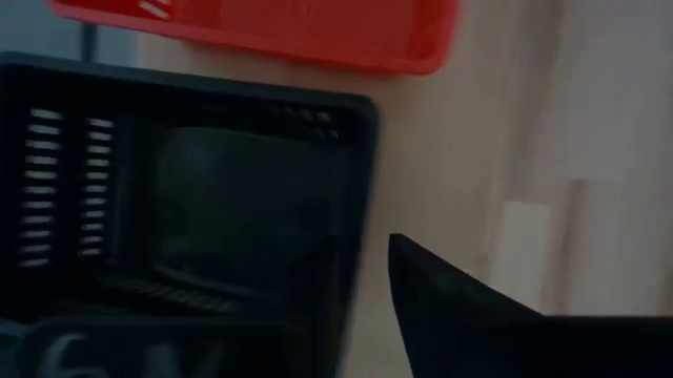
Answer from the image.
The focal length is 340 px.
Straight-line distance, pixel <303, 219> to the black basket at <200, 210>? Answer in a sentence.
Taking depth into account, pixel <303, 219> and the black basket at <200, 210> are 89 millimetres apart.
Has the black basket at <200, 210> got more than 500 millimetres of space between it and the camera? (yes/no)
no
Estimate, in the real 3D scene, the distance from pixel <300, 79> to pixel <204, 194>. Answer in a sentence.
The distance of pixel <300, 79> from pixel <204, 194> is about 135 millimetres.
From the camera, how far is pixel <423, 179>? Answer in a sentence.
The scene depth at pixel <423, 179> is 306 millimetres.
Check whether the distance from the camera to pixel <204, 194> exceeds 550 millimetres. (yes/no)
no
